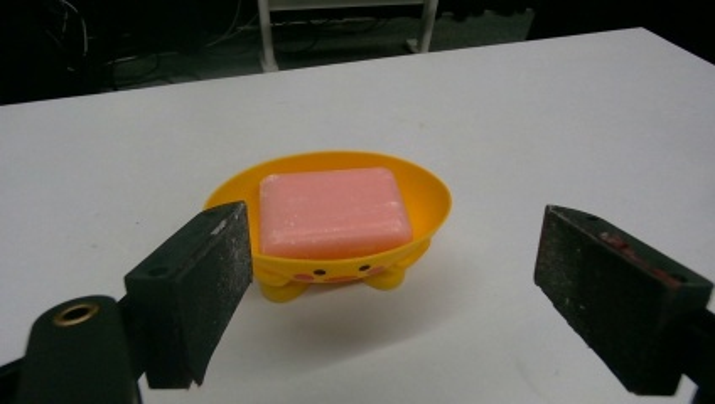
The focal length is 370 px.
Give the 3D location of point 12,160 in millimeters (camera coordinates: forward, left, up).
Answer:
(269, 255, 31)

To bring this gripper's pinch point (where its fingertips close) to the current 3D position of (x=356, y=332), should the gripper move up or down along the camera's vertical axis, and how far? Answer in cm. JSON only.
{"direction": "down", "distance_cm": 6.5}

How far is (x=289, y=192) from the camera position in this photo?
19.0cm

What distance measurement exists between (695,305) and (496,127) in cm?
29.6

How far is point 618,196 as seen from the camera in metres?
0.287

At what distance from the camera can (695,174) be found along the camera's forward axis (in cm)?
31.4

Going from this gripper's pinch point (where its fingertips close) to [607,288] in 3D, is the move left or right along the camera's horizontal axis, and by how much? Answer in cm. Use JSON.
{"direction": "right", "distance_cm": 4.1}

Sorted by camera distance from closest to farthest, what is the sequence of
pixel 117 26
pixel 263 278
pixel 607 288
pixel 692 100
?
pixel 607 288 → pixel 263 278 → pixel 692 100 → pixel 117 26

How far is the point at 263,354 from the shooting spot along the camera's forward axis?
19.1cm

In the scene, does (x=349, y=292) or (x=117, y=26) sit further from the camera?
(x=117, y=26)

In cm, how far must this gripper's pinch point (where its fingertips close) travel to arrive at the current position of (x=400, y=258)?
7.3

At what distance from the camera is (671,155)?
12.89 inches

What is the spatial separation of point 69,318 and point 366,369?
0.507ft

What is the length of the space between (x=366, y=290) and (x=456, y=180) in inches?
4.71

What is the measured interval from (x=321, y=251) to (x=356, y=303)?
5.4 centimetres

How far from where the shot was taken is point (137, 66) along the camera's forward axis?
5.561 feet

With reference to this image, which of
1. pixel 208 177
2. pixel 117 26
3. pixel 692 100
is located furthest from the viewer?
pixel 117 26

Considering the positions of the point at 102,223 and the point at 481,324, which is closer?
the point at 481,324

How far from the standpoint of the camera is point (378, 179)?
0.663 ft

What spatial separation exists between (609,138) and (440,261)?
0.230 meters

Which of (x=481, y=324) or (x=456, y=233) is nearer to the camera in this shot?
(x=481, y=324)

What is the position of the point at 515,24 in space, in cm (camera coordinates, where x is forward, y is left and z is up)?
(218.3, -94.5, 107.1)

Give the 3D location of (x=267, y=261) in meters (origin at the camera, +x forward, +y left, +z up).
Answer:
(0.165, 0.041, -0.027)

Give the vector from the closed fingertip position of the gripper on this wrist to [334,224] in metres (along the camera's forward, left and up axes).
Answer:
(0.066, 0.021, -0.003)

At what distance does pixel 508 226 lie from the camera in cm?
25.9

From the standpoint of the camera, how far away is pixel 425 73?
395 millimetres

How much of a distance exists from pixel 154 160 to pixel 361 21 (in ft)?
6.824
